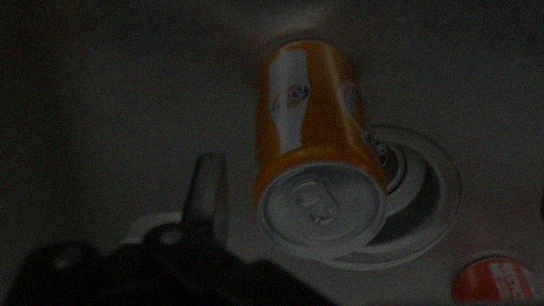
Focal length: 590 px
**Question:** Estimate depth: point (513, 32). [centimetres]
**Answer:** about 30.6cm

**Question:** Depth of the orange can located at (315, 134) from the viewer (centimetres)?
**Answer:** about 24.4cm

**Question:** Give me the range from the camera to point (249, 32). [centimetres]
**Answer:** about 30.7cm

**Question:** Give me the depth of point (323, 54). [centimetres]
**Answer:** about 29.4cm

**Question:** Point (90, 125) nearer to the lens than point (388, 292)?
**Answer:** yes

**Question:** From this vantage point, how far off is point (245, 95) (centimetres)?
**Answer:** about 33.0cm

